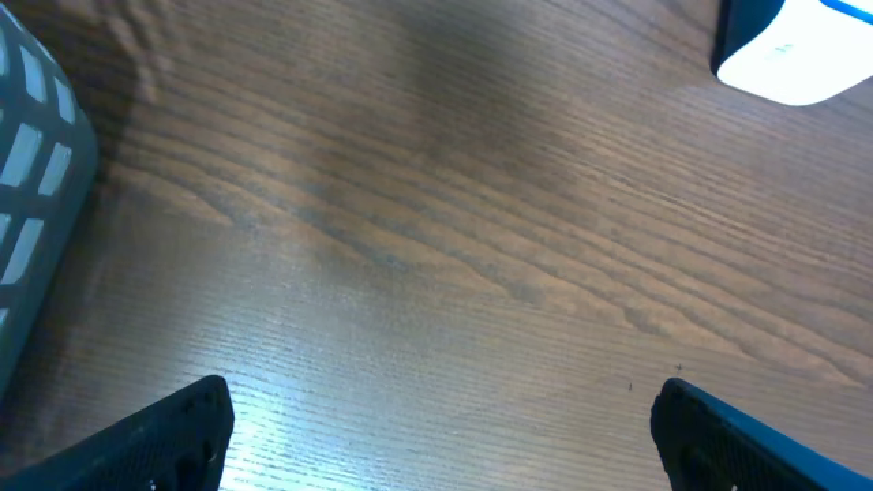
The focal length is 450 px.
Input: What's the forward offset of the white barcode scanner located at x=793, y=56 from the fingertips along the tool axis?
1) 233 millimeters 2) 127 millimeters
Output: 1
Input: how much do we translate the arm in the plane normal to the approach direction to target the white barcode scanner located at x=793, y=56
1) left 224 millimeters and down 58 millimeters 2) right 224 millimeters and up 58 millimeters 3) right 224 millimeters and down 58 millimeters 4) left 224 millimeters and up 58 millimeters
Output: 2
